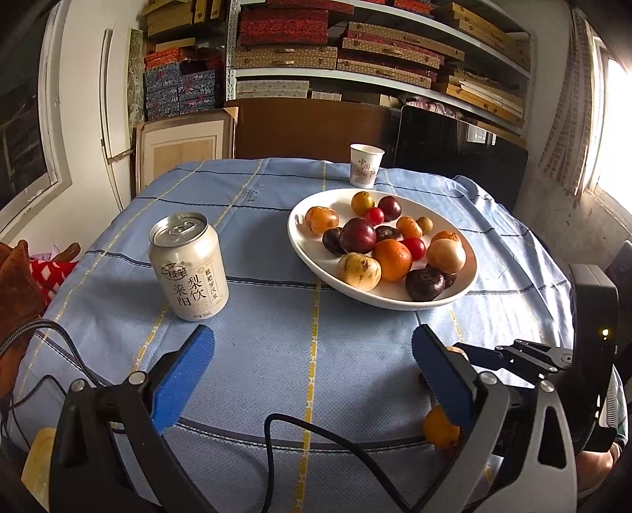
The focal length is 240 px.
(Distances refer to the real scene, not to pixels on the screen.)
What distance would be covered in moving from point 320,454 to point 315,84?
1.46 metres

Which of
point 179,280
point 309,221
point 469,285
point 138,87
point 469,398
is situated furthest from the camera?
point 138,87

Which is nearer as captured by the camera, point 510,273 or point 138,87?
point 510,273

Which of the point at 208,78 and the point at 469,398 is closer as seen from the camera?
the point at 469,398

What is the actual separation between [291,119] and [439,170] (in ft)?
2.81

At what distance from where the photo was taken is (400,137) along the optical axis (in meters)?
1.08

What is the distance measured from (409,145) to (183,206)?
1147 millimetres

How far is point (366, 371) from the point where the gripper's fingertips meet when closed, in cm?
9.7

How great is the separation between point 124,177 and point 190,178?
3.635 feet

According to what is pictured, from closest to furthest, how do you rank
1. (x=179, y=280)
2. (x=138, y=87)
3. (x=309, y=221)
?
1. (x=179, y=280)
2. (x=309, y=221)
3. (x=138, y=87)

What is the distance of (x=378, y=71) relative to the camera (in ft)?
3.13

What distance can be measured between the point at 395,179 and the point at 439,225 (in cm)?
24.8

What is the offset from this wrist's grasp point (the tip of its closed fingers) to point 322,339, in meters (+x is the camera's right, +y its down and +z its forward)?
(0.009, 0.037, 0.083)

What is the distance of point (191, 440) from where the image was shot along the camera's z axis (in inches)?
5.03

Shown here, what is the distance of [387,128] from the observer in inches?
44.05

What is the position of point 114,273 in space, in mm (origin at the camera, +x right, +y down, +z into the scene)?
(-260, 17, 240)

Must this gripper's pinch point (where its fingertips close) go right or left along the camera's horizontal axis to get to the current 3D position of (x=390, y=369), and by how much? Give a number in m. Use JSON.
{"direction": "right", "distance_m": 0.068}

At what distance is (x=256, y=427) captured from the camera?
5.76 inches

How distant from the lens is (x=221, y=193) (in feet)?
1.41

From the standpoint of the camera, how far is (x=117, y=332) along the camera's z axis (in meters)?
0.18

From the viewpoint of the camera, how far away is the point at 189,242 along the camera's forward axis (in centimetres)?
17.0

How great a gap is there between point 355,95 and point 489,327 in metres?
1.35

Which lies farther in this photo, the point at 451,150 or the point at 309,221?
the point at 451,150

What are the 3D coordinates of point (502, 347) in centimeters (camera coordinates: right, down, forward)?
(17.3, 7.9, 16.1)

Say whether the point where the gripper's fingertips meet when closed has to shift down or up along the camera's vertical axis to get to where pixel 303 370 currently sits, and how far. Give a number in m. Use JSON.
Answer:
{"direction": "down", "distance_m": 0.057}

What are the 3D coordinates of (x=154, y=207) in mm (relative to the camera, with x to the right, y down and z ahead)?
(-287, -96, 367)

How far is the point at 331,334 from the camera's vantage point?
8.60 inches
